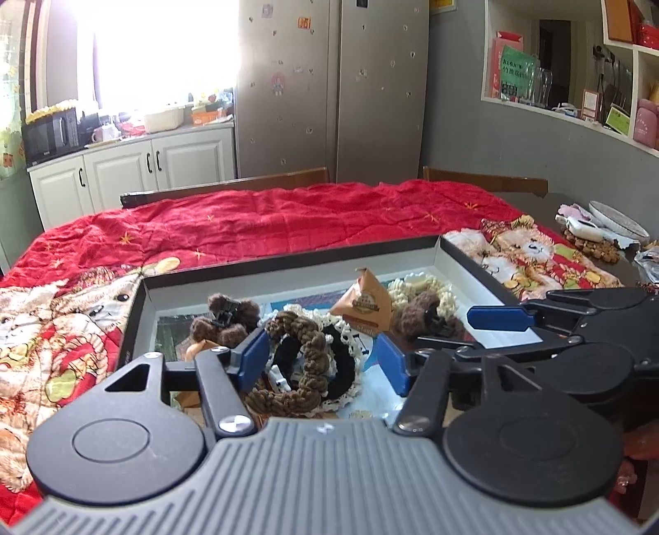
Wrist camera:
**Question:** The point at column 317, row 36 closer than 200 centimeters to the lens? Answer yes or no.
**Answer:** Yes

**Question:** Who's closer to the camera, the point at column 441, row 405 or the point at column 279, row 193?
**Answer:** The point at column 441, row 405

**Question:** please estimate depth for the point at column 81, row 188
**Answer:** 130.5 centimeters

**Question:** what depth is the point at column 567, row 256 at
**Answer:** 37.4 centimeters

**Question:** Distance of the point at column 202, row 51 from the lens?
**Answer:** 152.1 centimeters

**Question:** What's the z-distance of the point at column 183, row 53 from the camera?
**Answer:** 149.2 centimeters

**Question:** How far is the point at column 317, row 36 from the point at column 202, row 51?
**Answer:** 99.0 centimeters

